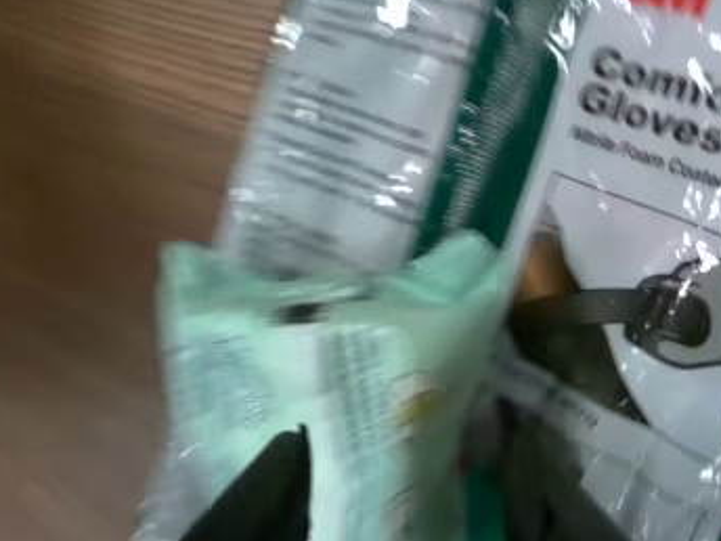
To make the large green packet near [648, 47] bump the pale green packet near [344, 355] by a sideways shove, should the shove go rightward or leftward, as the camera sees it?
leftward
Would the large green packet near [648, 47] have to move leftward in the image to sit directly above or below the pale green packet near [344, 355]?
yes
